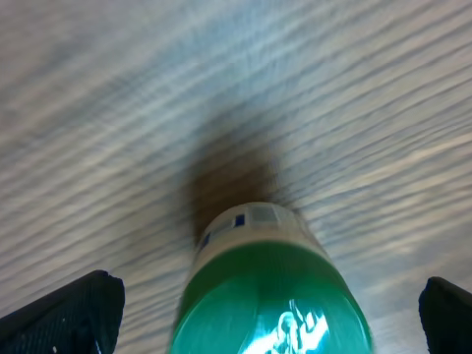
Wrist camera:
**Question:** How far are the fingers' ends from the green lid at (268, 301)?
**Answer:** 0.4cm.

